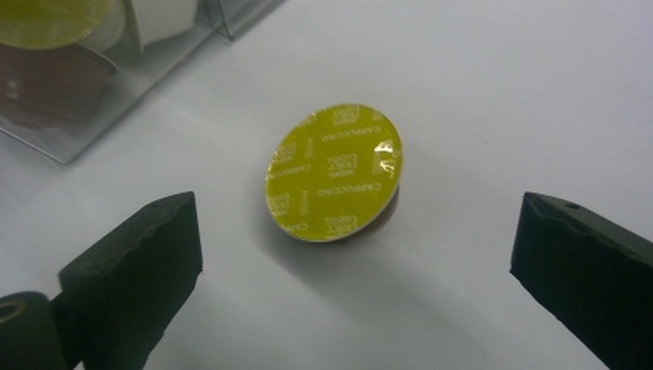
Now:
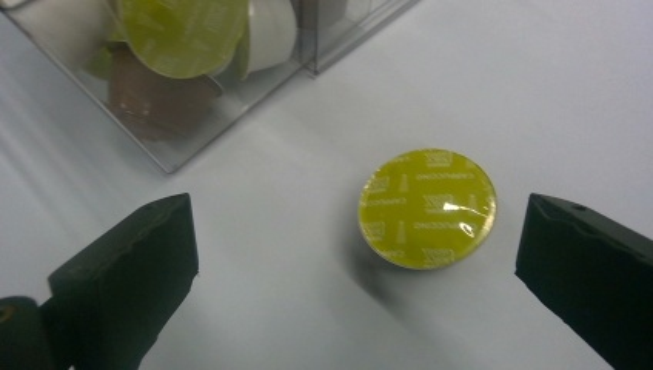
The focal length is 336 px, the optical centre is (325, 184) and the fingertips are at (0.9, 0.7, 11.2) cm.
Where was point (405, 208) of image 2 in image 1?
[309, 176]
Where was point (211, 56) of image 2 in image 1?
[77, 19]
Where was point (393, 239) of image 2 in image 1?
[297, 212]
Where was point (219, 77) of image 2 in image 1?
[111, 50]
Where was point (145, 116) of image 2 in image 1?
[15, 100]
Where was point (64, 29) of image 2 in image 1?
out of view
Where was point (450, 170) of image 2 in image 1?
[356, 126]
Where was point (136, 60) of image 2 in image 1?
out of view
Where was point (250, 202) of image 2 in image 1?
[158, 187]
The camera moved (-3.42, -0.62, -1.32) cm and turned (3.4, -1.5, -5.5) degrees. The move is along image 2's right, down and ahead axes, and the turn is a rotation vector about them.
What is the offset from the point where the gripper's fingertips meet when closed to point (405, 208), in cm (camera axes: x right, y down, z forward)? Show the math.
Same point in image 1: (309, 176)
Lens distortion: small
With the camera's turn undone = (309, 176) rotated by (-3.4, 1.5, 5.5) degrees = (318, 195)
Parallax in x = 318 - 405 = -87 px
Pixels from centre = 318 - 325 = -7 px
Depth = (focal length · move right - pixels from centre · move ahead) / parallax = (336 · (-3.42) - (-7) · (-1.32)) / (-87) = (-1149.12 - 9.24) / (-87) = -1158.36 / (-87) = 13.3 cm
Right of the camera = (x - centre x) · depth / focal length = (405 - 325) · 13.3 / 336 = 3.2 cm
Down from the camera = (y - centre y) · depth / focal length = (208 - 184) · 13.3 / 336 = 1.0 cm
Offset = (right, down, depth) - fingertips = (3.2, 1.0, 13.3) - (0.9, 0.7, 11.2) = (2.3, 0.3, 2.1) cm
Between the fingers? no
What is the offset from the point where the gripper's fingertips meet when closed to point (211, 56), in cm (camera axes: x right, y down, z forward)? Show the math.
Same point in image 1: (77, 19)
Lens distortion: small
With the camera's turn undone = (77, 19) rotated by (-3.4, 1.5, 5.5) degrees = (112, 24)
Parallax in x = 112 - 211 = -99 px
Pixels from centre = 112 - 325 = -213 px
Depth = (focal length · move right - pixels from centre · move ahead) / parallax = (336 · (-3.42) - (-213) · (-1.32)) / (-99) = (-1149.12 - 281.16) / (-99) = -1430.28 / (-99) = 14.4 cm
Right of the camera = (x - centre x) · depth / focal length = (211 - 325) · 14.4 / 336 = -4.9 cm
Down from the camera = (y - centre y) · depth / focal length = (56 - 184) · 14.4 / 336 = -5.5 cm
Offset = (right, down, depth) - fingertips = (-4.9, -5.5, 14.4) - (0.9, 0.7, 11.2) = (-5.8, -6.2, 3.2) cm
Between the fingers? no
